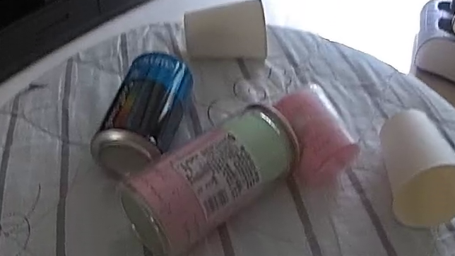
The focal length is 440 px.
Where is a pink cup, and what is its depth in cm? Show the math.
Pixel: (329, 149)
Opposite edges: (298, 90), (333, 178)
Apparent size = √((333 - 298)² + (178 - 90)²) = 95 px
True size ≈ 8.0 cm
Distance from the camera = focal length · true size / apparent size = 440 · 8.0 / 95 = 37.1 cm
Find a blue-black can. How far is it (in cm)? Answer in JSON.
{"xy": [145, 114], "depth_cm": 34.3}
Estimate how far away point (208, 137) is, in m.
0.322
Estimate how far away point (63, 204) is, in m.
0.352
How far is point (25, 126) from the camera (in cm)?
40.9
